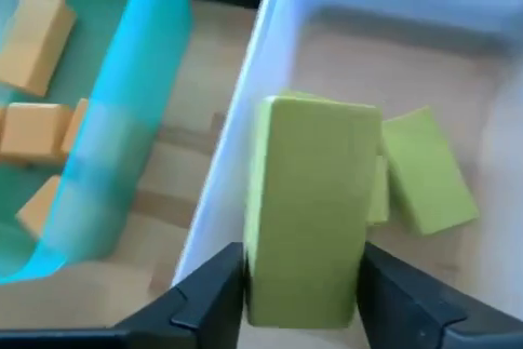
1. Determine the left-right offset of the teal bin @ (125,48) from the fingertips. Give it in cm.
7.6cm to the left
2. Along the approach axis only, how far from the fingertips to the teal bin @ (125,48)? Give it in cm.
7.6cm
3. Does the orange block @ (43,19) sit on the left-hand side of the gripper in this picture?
yes
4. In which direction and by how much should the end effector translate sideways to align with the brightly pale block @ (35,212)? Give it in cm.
13.3cm to the left
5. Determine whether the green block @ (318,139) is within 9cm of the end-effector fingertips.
yes
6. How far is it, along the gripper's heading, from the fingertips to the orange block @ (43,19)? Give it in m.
0.146m
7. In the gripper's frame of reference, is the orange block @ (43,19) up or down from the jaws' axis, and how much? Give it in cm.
8.3cm up
